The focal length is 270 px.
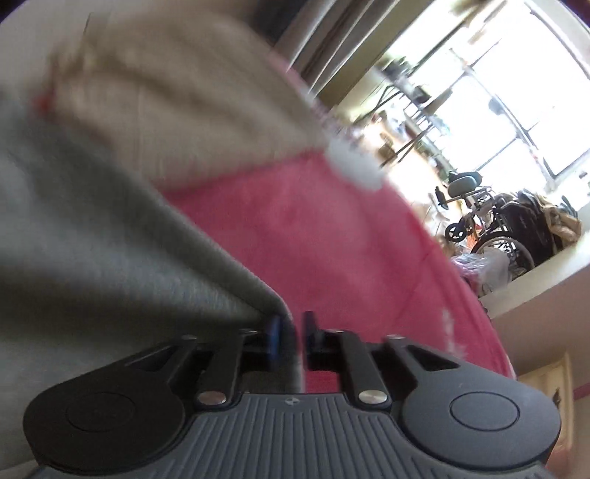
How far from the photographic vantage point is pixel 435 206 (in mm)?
1857

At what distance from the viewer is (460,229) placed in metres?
1.701

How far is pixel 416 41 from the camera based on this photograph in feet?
4.205

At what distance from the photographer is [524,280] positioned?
47.13 inches

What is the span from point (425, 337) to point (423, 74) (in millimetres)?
2345

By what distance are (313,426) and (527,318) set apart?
1624 mm

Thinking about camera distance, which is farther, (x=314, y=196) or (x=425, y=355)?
(x=314, y=196)

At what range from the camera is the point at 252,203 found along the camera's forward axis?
22.8 centimetres

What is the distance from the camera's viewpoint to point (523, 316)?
1079 millimetres

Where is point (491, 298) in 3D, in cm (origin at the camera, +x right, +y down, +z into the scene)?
(118.4, 26.2, 134.9)

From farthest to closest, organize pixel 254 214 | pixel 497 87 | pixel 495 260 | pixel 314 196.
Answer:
pixel 497 87, pixel 495 260, pixel 314 196, pixel 254 214

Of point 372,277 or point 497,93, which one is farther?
point 497,93

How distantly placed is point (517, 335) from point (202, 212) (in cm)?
164.1

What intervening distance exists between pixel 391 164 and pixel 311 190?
5.925 ft

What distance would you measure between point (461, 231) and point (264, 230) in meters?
1.912

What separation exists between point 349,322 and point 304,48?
1211mm

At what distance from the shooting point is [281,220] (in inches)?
9.40

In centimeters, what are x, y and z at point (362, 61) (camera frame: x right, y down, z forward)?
(37.6, -108.8, 124.7)

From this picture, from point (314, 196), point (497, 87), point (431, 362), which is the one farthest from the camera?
point (497, 87)

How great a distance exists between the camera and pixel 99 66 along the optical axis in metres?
0.154

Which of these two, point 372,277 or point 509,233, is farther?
point 509,233

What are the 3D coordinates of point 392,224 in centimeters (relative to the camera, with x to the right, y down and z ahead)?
(12.1, -3.8, 33.1)

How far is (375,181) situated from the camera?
1.182 ft
